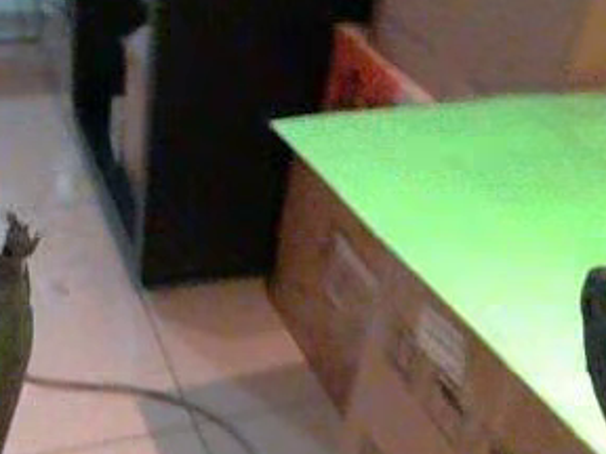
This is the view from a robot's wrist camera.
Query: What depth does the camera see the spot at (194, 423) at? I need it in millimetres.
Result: ~1043 mm.
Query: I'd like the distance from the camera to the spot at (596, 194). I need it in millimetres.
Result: ~589 mm.
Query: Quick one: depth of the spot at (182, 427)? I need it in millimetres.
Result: ~1034 mm.
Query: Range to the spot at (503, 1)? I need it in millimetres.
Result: ~816 mm.
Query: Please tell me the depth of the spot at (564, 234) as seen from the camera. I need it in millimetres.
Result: ~538 mm.
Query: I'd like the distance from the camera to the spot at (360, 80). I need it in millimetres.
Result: ~1020 mm.
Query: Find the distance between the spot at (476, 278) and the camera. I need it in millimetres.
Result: ~481 mm.
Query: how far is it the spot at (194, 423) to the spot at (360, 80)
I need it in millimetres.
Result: ~462 mm.
